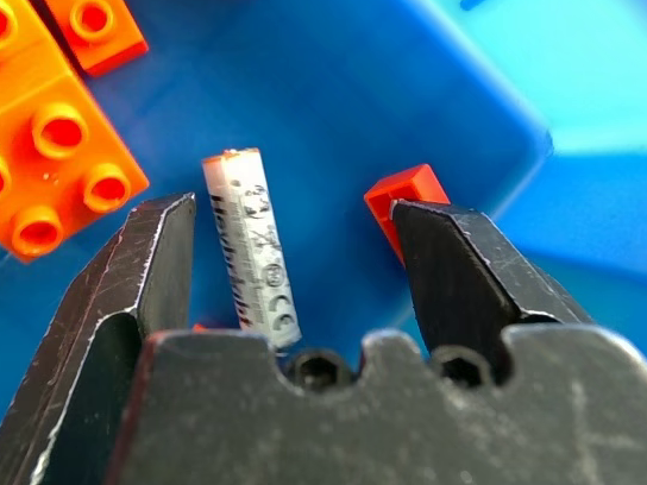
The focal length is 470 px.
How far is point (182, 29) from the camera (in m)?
0.13
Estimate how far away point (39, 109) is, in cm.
9.1
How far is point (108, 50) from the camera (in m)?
0.12
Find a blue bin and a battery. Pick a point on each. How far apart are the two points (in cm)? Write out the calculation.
Blue bin: pixel (351, 69), depth ≈ 12.7 cm
Battery: pixel (234, 174), depth ≈ 11.8 cm
Gap in the image plane ≈ 4.2 cm
Depth gap = 12.7 - 11.8 = 0.9 cm
Distance = √(gap in the image plane² + depth gap²) = √(4.2² + 0.9²) = 4.3 cm
